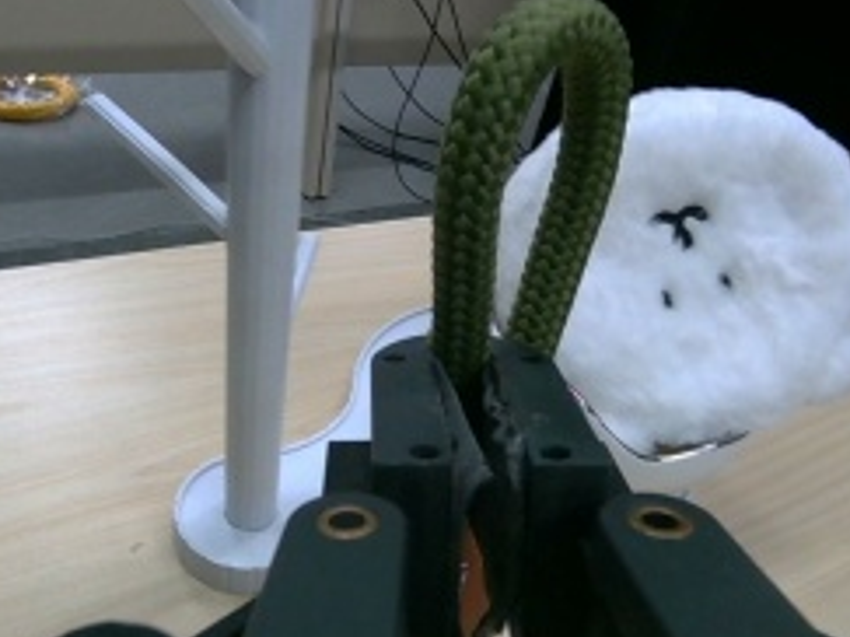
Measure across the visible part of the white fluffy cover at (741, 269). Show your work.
Physical size ~ 12.8 cm
Opposite edges: (690, 444), (789, 108)
Apparent size = sqrt((789 - 690)**2 + (444 - 108)**2) = 350 px
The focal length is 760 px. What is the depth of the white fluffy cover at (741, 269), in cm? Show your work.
Depth = focal length * physical size / apparent size = 760 * 12.8 / 350 = 27.8 cm
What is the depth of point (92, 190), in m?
1.748
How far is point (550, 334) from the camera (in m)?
0.126
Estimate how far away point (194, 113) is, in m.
2.097
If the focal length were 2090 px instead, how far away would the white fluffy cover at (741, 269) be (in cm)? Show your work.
Depth = focal length * physical size / apparent size = 2090 * 12.8 / 350 = 76.4 cm
